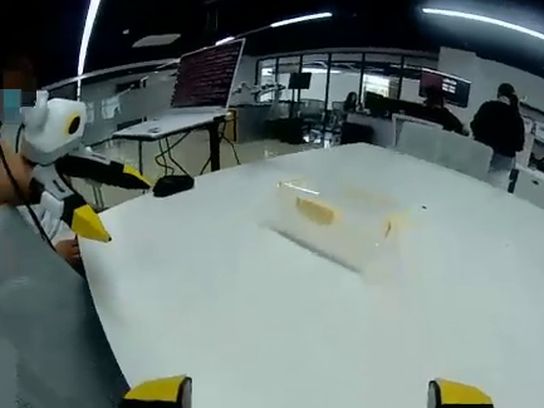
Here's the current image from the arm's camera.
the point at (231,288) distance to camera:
28.6 centimetres
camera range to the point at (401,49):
423.5 centimetres
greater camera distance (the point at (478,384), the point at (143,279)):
The point at (143,279)
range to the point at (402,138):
110.9 centimetres
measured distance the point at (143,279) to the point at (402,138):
118.3 centimetres
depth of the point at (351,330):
22.4 centimetres
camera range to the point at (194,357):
19.9 centimetres
